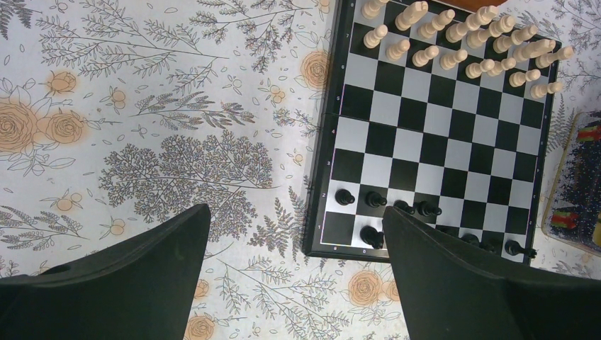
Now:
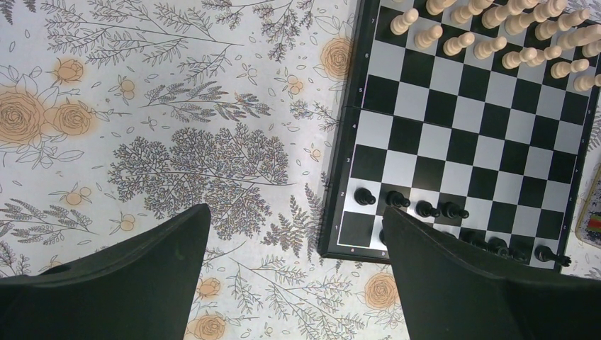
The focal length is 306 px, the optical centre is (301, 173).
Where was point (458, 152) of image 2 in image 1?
[430, 154]
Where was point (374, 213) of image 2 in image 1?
[354, 213]
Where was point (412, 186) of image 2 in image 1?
[389, 187]
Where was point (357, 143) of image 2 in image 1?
[336, 147]
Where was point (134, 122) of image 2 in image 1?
[124, 131]
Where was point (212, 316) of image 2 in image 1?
[201, 317]
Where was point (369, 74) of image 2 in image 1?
[345, 83]
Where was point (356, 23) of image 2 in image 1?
[333, 37]
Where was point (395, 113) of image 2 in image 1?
[371, 119]
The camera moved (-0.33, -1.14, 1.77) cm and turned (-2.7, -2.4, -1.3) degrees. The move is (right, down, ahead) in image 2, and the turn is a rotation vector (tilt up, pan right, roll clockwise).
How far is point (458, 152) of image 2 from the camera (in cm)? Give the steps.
In image 1: (430, 154)
Lens distortion: small
Corrected for the turn = (430, 154) rotated by (2.7, 2.4, 1.3) degrees = (446, 142)
Parallax in x = 446 - 458 = -12 px
Pixels from centre = 446 - 301 = 145 px
Depth = (focal length × move right - pixels from centre × move ahead) / parallax = (306 × (-0.33) - 145 × 1.77) / (-12) = (-100.98 - 256.65) / (-12) = -357.63 / (-12) = 29.8 cm
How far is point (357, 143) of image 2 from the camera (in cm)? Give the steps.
In image 1: (336, 147)
Lens distortion: small
Corrected for the turn = (336, 147) rotated by (2.7, 2.4, 1.3) degrees = (350, 133)
Parallax in y = 133 - 143 = -10 px
Pixels from centre = 133 - 173 = -40 px
Depth = (focal length × move down - pixels from centre × move ahead) / parallax = (306 × (-1.14) - (-40) × 1.77) / (-10) = (-348.84 - (-70.8)) / (-10) = -278.04 / (-10) = 27.8 cm
